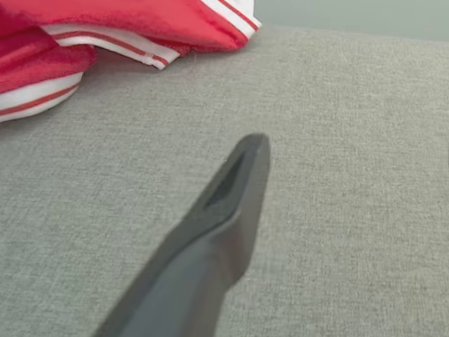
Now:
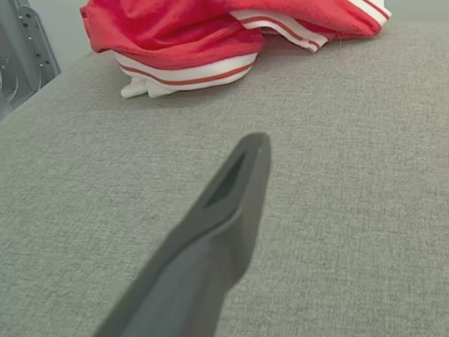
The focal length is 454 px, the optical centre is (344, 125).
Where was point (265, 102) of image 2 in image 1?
[80, 140]
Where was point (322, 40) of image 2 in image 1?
[171, 55]
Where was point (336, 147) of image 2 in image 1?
[154, 205]
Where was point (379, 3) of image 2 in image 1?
[247, 10]
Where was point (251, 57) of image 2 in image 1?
[71, 78]
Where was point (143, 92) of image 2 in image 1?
out of view
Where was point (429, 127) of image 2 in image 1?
[276, 173]
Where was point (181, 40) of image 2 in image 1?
out of view
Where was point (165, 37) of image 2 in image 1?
out of view
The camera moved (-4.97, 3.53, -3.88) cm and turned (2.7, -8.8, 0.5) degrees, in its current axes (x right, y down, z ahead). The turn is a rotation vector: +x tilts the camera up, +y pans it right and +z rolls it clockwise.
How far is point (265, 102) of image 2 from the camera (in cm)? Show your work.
In image 1: (80, 140)
Lens distortion: small
Corrected for the turn = (80, 140) rotated by (-2.7, 8.8, -0.5) degrees = (166, 162)
Shift in x = 166 - 265 = -99 px
Pixels from centre = 166 - 344 = -178 px
Depth = (focal length * move right - pixels from centre * move ahead) / shift = (454 * (-4.97) - (-178) * (-3.88)) / (-99) = (-2256.38 - 690.64) / (-99) = -2947.02 / (-99) = 29.8 cm
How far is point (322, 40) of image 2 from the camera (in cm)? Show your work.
In image 1: (171, 55)
Lens distortion: small
Corrected for the turn = (171, 55) rotated by (-2.7, 8.8, -0.5) degrees = (247, 81)
Shift in x = 247 - 322 = -75 px
Pixels from centre = 247 - 344 = -97 px
Depth = (focal length * move right - pixels from centre * move ahead) / shift = (454 * (-4.97) - (-97) * (-3.88)) / (-75) = (-2256.38 - 376.36) / (-75) = -2632.74 / (-75) = 35.1 cm
